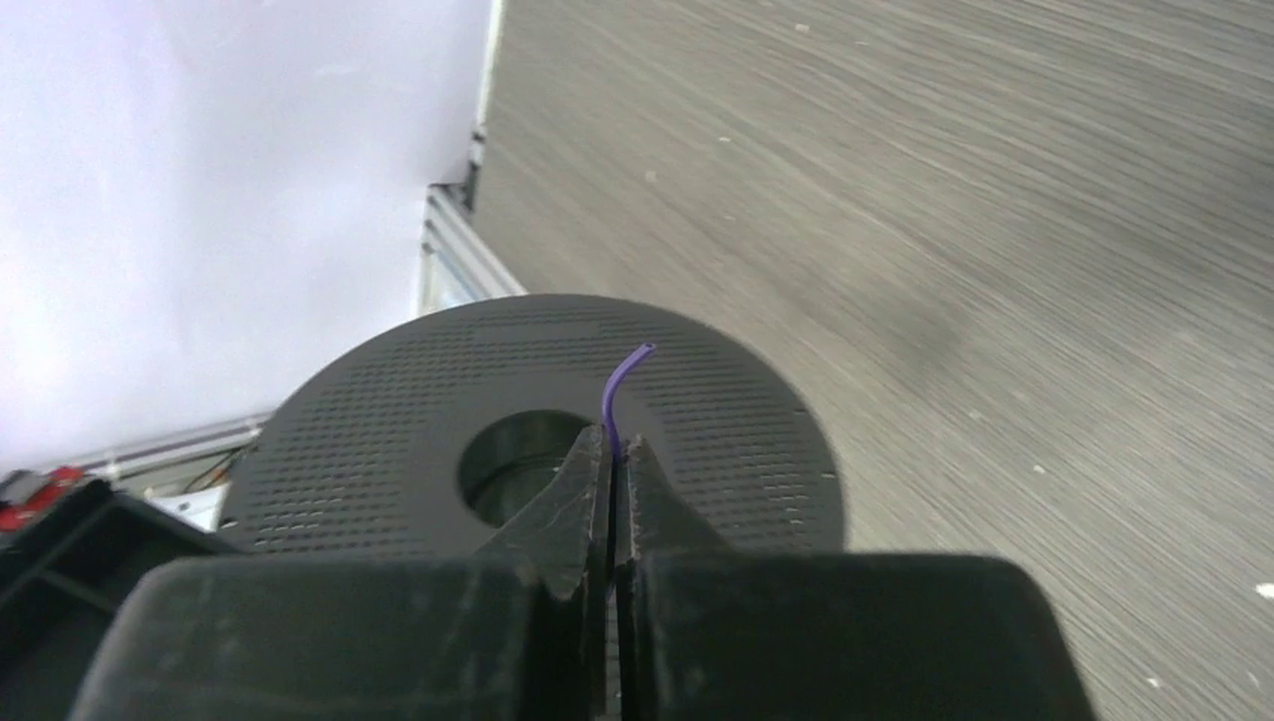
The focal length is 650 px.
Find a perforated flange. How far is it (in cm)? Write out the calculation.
Position in the image: (374, 436)
Edges: (265, 428), (816, 421)
Apparent size = √((816 − 265)² + (428 − 421)²) = 551 px
Actual size ≈ 18.7 cm
Depth = focal length × actual size / apparent size = 650 × 18.7 / 551 = 22.1 cm
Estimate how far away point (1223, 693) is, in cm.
25.2
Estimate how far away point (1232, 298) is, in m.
0.224
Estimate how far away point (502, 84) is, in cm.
55.3
